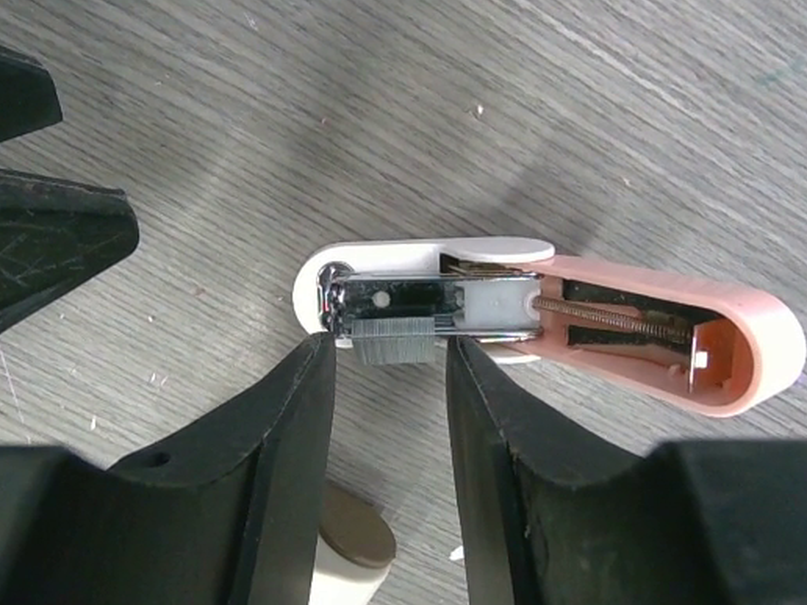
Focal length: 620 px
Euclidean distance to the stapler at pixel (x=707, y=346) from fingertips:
70 mm
